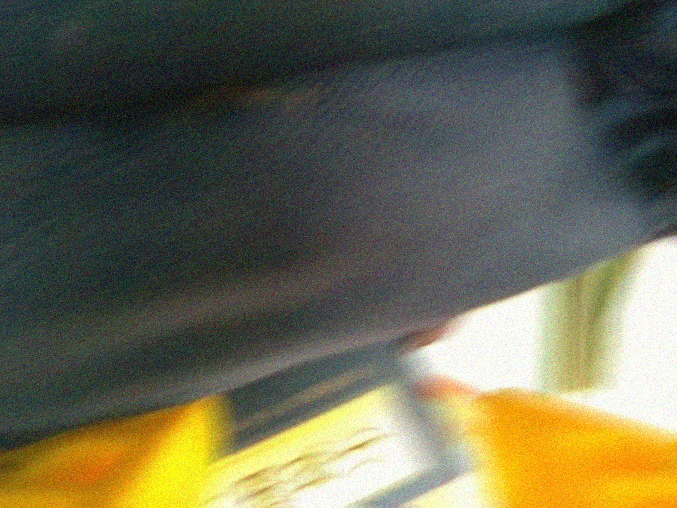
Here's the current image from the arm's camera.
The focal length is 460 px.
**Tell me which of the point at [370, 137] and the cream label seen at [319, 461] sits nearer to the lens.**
The point at [370, 137]

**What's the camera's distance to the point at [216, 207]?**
~5.7 centimetres

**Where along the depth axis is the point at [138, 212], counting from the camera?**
~5.5 centimetres

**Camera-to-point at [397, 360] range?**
~17.8 centimetres

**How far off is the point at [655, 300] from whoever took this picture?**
~19.5 centimetres

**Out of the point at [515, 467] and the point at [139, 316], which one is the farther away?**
The point at [515, 467]

